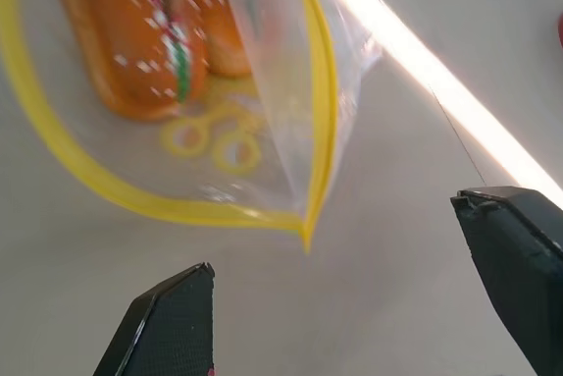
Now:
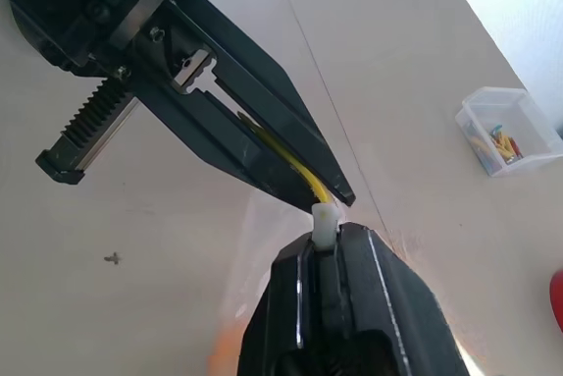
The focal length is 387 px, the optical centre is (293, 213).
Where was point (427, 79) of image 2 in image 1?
out of view
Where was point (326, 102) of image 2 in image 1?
out of view
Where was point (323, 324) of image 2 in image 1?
on the gripper
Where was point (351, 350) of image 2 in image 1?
on the gripper
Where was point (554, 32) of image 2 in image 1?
out of view
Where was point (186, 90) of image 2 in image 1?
out of view
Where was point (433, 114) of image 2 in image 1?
out of view
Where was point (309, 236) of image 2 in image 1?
on the gripper
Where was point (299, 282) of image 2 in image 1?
on the gripper
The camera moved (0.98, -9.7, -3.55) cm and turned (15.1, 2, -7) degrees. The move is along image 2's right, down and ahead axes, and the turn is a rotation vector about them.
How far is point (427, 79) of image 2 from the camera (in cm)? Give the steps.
Match in image 1: out of view, so can't triangulate
Depth: about 51.5 cm
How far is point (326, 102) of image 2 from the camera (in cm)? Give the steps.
Match in image 1: out of view, so can't triangulate
Depth: about 39.3 cm
